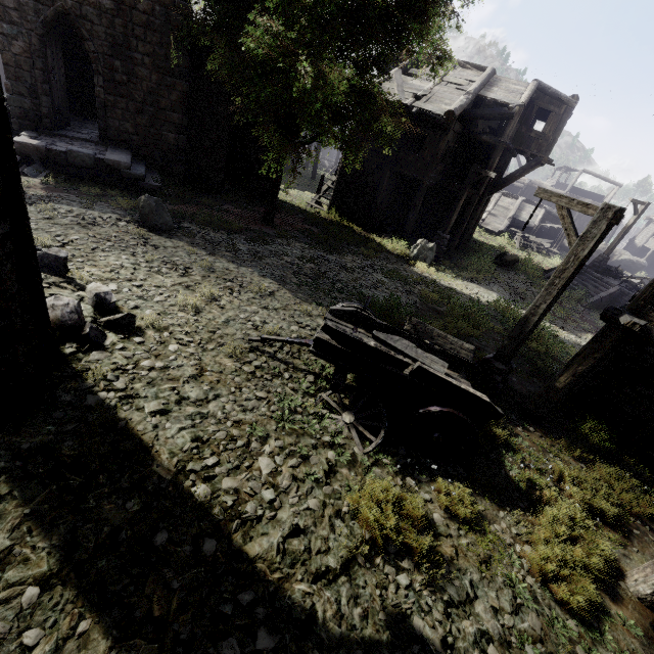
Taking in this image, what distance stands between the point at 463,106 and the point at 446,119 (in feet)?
3.79

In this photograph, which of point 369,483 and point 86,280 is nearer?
point 369,483

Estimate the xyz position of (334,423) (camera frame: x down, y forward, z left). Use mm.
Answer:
(1485, 5027, -118)

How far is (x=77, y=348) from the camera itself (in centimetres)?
470

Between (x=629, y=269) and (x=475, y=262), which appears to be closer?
(x=475, y=262)

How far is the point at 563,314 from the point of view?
58.8 feet

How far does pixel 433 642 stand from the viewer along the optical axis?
9.87 ft

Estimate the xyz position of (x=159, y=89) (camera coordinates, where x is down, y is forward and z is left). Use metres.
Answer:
(-9.87, 13.58, 6.94)

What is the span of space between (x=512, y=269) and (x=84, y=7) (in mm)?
25610

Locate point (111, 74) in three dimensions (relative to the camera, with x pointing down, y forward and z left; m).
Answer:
(-9.87, 12.76, 8.39)

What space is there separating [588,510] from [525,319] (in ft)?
11.6

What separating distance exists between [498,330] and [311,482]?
10.1m

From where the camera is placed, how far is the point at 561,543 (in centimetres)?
461

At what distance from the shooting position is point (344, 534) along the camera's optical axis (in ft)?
11.9

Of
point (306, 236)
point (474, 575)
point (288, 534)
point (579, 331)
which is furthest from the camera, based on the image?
point (579, 331)

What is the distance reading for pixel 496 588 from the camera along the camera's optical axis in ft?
12.1

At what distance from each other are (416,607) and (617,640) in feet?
8.30

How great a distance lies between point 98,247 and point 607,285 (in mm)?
26520

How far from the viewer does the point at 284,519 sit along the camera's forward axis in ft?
11.6

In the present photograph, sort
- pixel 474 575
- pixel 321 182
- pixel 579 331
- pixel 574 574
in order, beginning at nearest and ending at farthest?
pixel 474 575 < pixel 574 574 < pixel 579 331 < pixel 321 182

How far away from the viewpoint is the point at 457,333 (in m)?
10.2

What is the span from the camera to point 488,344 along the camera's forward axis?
1059 cm

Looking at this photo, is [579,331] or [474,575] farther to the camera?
[579,331]
